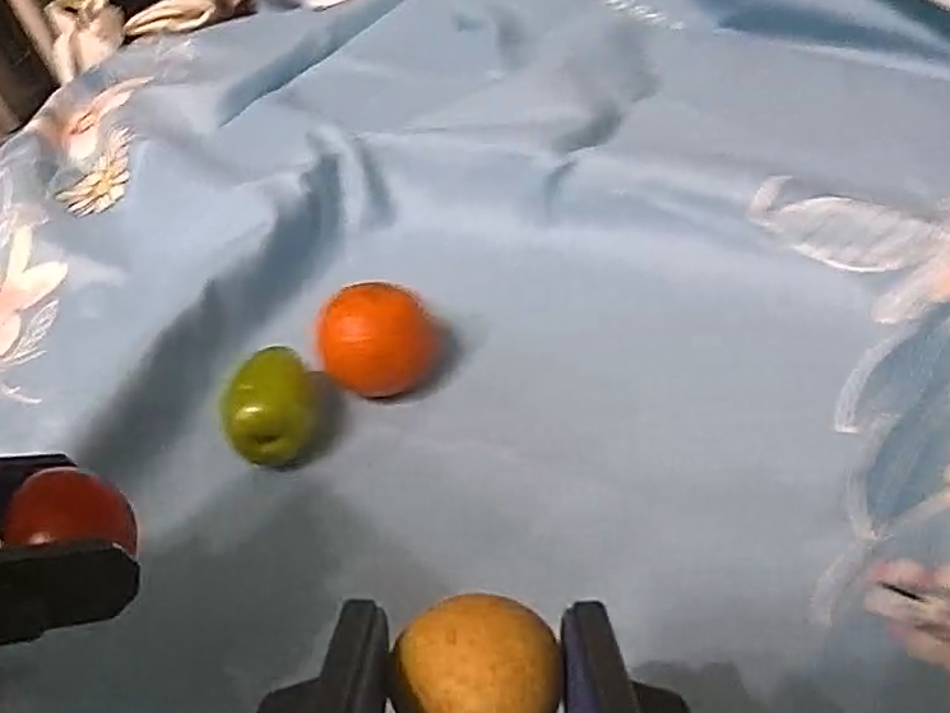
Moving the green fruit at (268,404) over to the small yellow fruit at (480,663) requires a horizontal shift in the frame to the right.
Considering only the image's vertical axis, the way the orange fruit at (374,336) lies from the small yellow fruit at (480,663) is up.
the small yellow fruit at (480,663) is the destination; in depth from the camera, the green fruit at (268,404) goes closer
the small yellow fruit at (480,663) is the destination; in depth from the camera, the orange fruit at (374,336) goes closer
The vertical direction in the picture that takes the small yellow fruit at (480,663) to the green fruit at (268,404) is up.
